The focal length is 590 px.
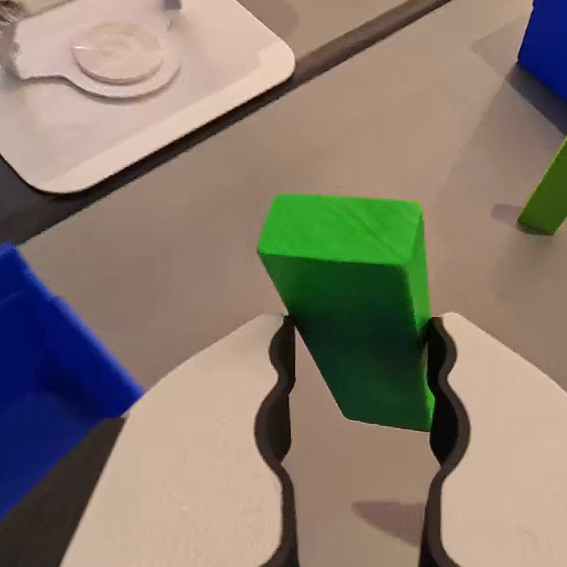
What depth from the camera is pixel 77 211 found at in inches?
16.53

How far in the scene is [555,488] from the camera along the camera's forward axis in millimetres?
75

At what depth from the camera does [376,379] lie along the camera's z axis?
14.7 cm

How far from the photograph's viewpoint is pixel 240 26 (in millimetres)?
513

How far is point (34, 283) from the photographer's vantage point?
281 mm

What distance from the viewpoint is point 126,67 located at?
47.0 centimetres
